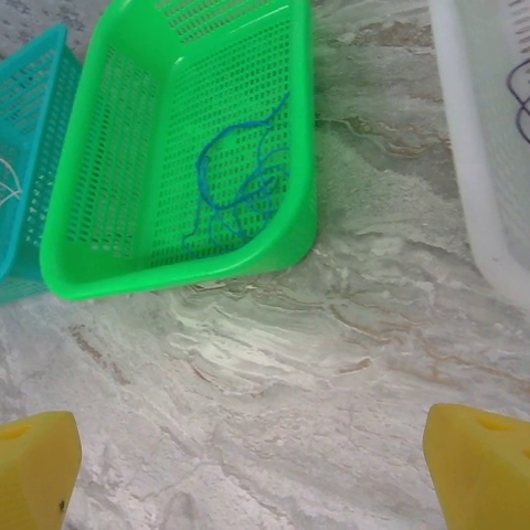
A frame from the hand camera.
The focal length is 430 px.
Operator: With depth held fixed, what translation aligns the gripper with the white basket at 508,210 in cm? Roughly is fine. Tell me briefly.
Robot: 13 cm right and 1 cm up, roughly.
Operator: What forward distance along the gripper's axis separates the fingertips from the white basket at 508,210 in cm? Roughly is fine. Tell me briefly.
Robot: It's 13 cm.
